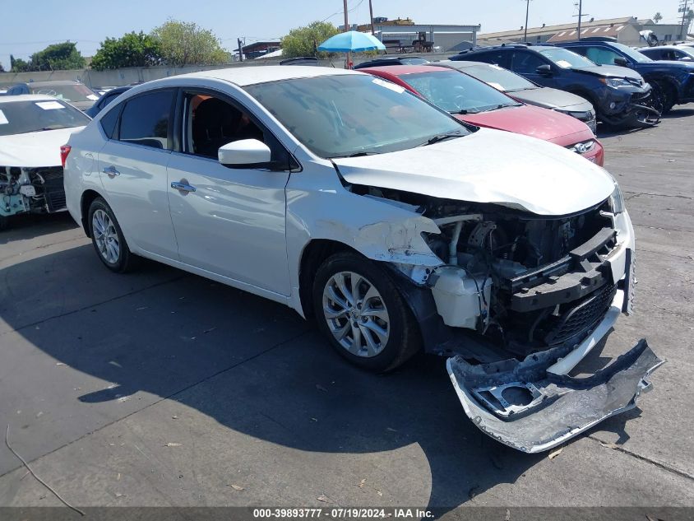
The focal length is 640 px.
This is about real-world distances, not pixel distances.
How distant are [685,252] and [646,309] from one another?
1.53 metres

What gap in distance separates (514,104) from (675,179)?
262cm

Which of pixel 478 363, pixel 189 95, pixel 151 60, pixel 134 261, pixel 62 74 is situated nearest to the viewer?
pixel 478 363

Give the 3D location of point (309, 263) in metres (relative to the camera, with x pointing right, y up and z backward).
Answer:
(-0.25, -0.02, -4.22)

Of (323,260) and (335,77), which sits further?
(335,77)

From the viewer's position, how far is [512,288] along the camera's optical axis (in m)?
3.52

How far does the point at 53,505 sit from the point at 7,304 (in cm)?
333

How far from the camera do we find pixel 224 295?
5.68 metres

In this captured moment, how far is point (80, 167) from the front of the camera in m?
6.32

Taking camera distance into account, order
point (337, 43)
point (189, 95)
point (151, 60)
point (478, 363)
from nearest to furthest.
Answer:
point (478, 363) < point (189, 95) < point (337, 43) < point (151, 60)

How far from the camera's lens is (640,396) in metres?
3.42

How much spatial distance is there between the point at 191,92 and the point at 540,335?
3.25 meters

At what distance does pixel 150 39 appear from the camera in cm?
5692

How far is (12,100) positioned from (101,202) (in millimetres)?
5026

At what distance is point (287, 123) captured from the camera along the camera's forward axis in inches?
172

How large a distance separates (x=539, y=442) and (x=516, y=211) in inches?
48.5

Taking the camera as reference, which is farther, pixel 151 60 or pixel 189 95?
pixel 151 60

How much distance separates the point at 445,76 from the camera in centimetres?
893

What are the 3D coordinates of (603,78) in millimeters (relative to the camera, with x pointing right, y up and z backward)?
(5240, 3718, -13043)

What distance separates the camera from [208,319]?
17.1ft

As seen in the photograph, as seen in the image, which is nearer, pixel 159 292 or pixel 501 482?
pixel 501 482

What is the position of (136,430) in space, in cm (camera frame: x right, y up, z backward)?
(-124, -99, -374)

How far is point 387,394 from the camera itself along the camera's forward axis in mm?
3869
